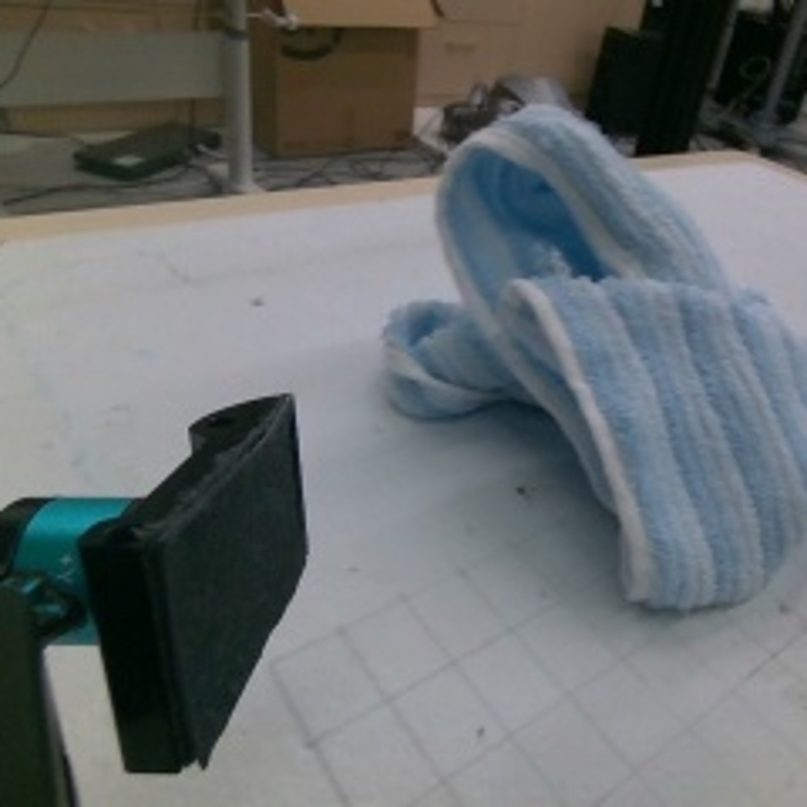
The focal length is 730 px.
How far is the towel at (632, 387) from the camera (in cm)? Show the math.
Actual size ~ 15.4 cm
Opposite edges: (438, 218), (803, 536)
Apparent size = sqrt((803 - 438)**2 + (536 - 218)**2) = 484 px
Distance = focal length * actual size / apparent size = 730 * 15.4 / 484 = 23.2 cm
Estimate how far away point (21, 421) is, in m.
0.236
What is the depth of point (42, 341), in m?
0.274
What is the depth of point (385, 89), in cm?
241.3
